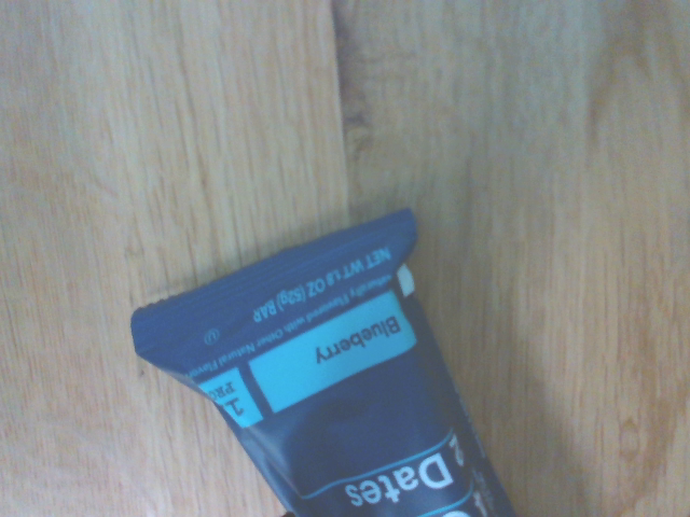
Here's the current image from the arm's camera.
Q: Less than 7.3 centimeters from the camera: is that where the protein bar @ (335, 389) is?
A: no
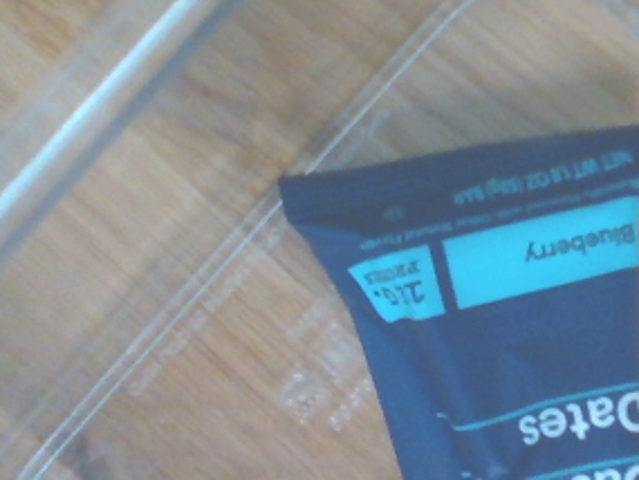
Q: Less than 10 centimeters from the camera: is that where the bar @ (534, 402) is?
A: no
